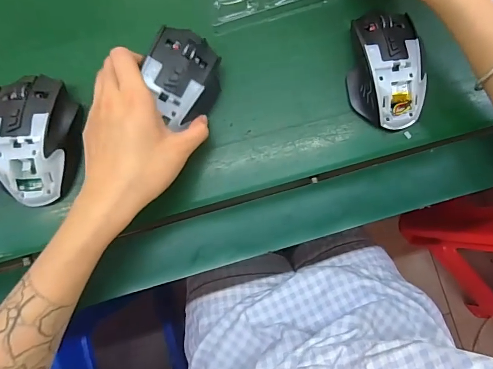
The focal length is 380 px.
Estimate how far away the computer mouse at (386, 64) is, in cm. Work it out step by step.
Edge pixels: (386, 13), (386, 130)
Actual size ≈ 11.2 cm
Size in pixels = 130 - 13 = 117 px
Depth = focal length · actual size / size in pixels = 380 · 11.2 / 117 = 36.4 cm
